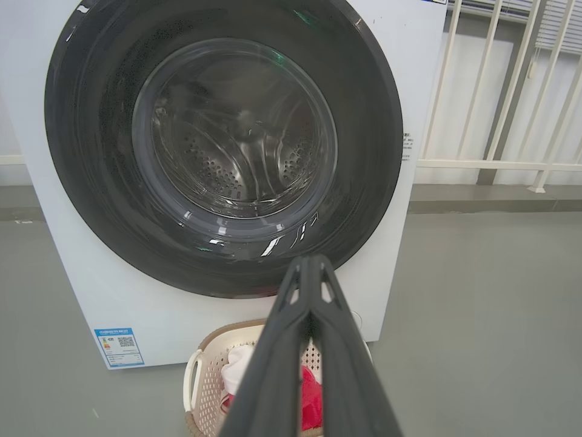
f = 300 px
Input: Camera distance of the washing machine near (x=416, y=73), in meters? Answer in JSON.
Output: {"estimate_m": 0.431}
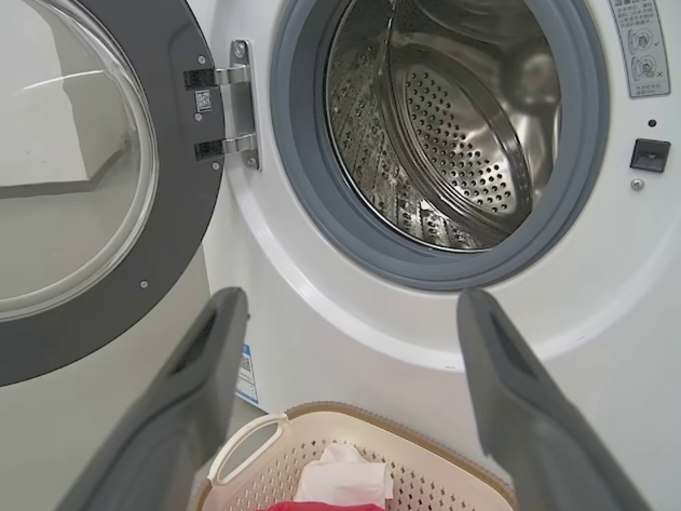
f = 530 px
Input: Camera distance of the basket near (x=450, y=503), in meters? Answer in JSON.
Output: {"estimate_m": 0.548}
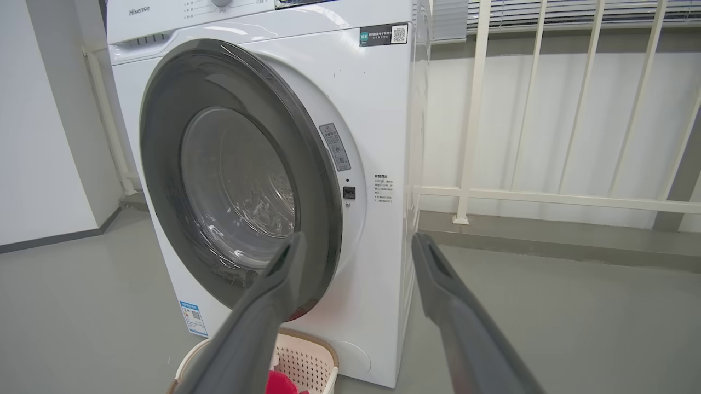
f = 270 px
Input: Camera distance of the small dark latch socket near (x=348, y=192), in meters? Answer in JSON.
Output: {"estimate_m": 0.466}
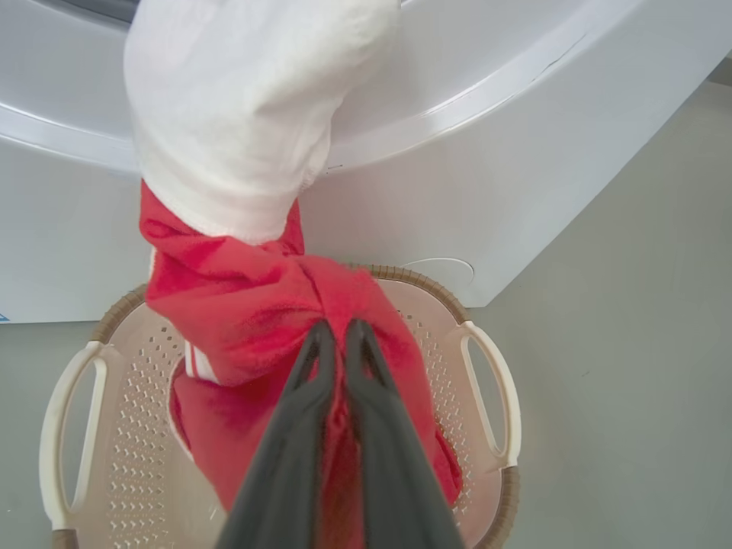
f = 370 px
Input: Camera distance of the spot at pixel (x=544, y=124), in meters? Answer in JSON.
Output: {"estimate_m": 0.227}
